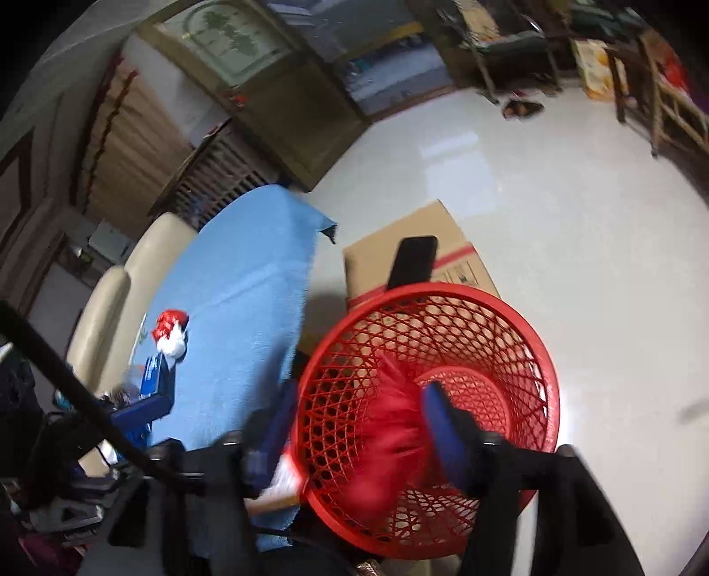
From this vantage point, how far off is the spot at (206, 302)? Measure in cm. Estimated at 40.2 cm.
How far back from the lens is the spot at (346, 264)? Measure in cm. Maybe 51.5 cm.
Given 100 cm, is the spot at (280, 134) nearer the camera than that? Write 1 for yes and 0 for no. 0
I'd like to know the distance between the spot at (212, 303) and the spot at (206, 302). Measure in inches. The distance is about 1.2 in.
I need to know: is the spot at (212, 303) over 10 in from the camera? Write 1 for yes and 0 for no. 1
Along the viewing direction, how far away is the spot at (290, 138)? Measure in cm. 167.3 cm, roughly.
